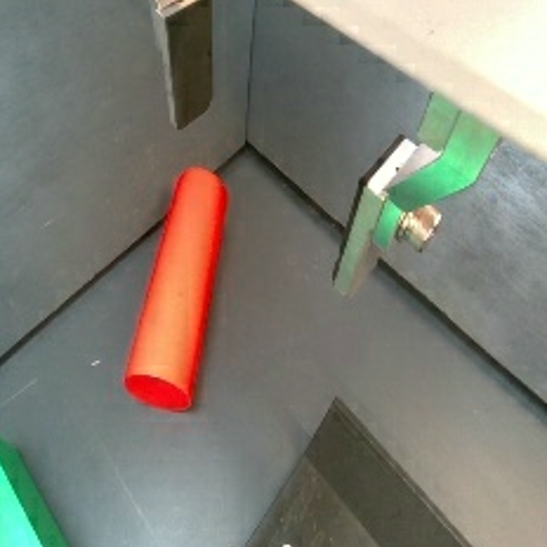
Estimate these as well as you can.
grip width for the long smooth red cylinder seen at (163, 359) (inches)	1.8
